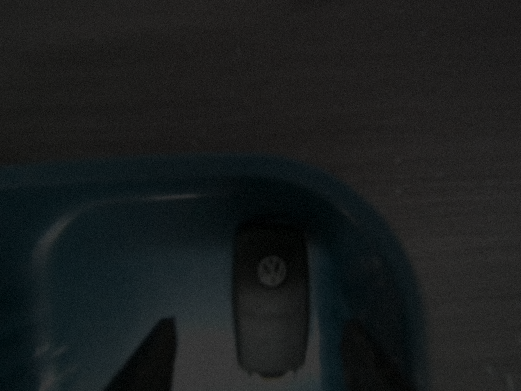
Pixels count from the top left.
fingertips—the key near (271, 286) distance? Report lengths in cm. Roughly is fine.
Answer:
3
